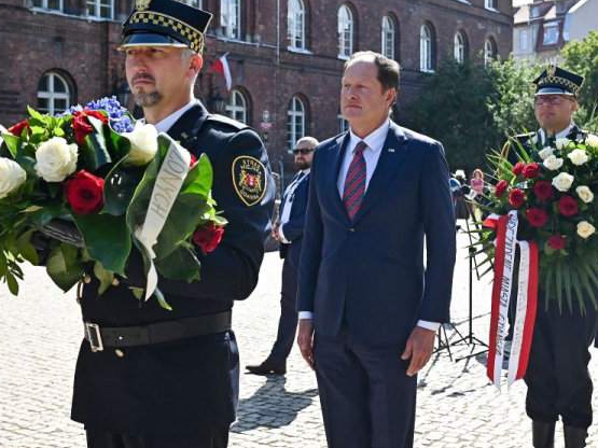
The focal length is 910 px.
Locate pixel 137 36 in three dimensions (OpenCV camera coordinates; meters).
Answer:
(-0.58, -0.68, 3.29)

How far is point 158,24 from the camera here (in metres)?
3.32

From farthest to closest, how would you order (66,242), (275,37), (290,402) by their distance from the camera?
(275,37)
(290,402)
(66,242)

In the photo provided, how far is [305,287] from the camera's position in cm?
444

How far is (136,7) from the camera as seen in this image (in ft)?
11.3

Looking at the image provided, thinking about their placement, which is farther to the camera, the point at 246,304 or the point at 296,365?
the point at 246,304

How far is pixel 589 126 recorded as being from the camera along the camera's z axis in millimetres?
5946

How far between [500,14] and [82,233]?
158ft

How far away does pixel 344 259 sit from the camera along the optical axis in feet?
13.5

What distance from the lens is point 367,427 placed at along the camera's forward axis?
13.6 feet

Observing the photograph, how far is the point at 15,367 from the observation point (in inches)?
336

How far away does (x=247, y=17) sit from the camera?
3313cm

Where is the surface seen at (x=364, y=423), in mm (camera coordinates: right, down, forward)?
(298, 906, 4135)

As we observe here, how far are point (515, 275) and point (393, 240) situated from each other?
156cm

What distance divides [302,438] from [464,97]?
34.3m

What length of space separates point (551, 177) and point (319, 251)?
67.5 inches

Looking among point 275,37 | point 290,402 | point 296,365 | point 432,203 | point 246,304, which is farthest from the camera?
point 275,37

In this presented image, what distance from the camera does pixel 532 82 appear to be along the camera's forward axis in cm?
655

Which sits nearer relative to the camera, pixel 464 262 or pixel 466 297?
pixel 466 297

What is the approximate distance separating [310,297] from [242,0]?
98.4 ft

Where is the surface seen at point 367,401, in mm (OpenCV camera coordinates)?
(314, 807, 4149)

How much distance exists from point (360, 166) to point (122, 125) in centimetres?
164

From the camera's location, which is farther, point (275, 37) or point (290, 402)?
point (275, 37)
